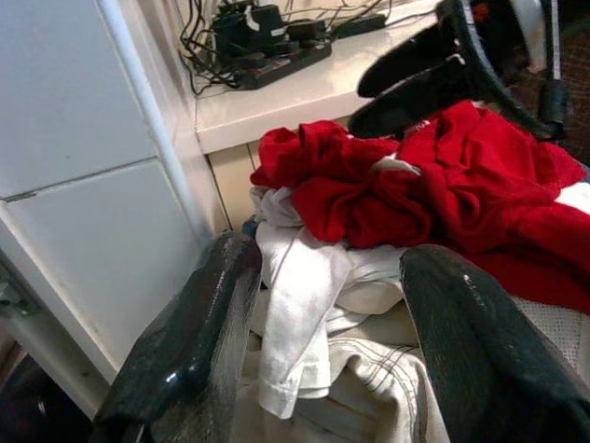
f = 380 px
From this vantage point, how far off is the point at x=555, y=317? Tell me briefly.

It's about 25.4 cm away.

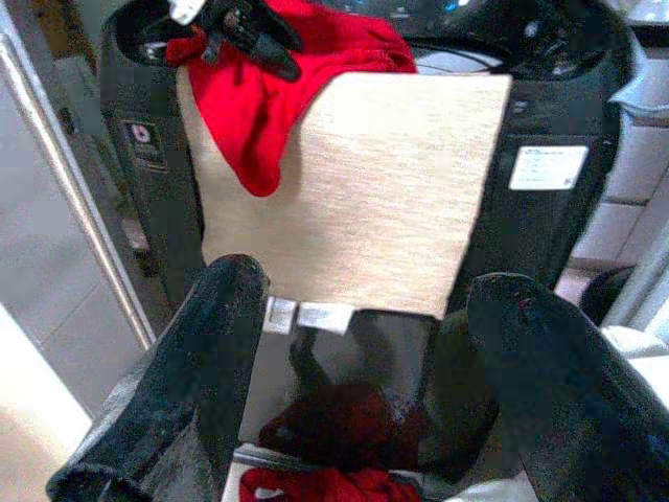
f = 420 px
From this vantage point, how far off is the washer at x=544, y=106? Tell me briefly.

It's about 37.7 cm away.

